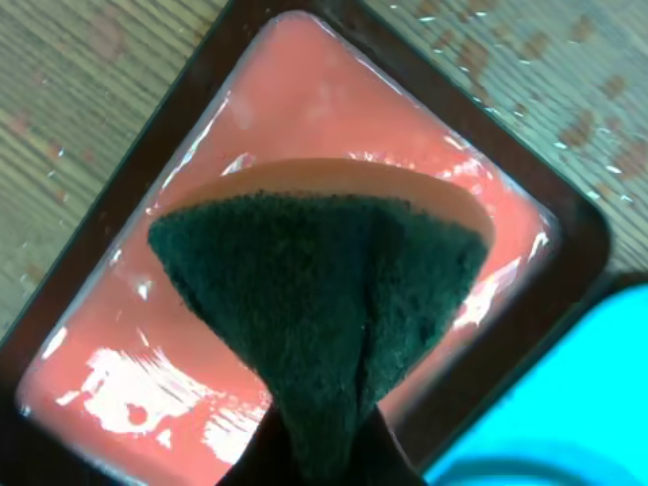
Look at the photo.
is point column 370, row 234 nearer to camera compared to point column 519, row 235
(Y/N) Y
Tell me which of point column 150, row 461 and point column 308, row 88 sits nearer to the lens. point column 308, row 88
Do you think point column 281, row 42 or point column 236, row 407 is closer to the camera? point column 281, row 42
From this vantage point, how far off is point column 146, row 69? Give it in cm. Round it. approximately 21 centimeters
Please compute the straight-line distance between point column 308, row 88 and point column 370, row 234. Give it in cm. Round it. approximately 15 centimeters
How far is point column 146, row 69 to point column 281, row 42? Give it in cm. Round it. approximately 7 centimeters
